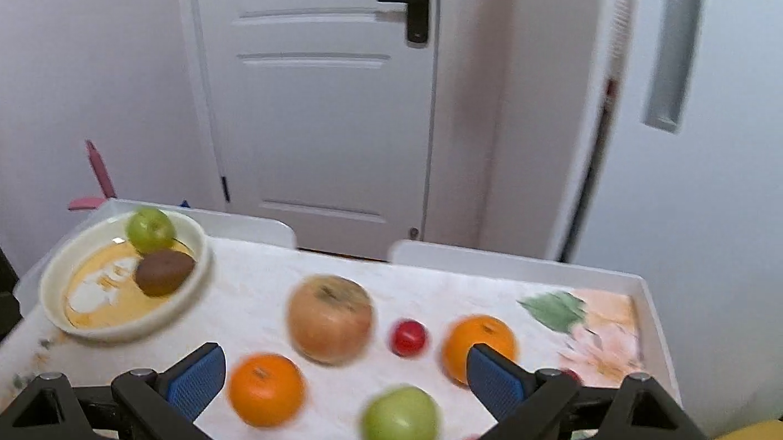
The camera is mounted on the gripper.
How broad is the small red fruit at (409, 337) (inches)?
1.3 in
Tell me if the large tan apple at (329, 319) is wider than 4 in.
no
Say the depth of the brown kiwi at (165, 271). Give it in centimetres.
38.2 cm
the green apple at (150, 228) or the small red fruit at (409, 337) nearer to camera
the small red fruit
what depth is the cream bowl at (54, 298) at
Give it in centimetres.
37.3 cm
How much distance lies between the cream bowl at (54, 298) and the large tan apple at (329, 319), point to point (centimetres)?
31.2 cm
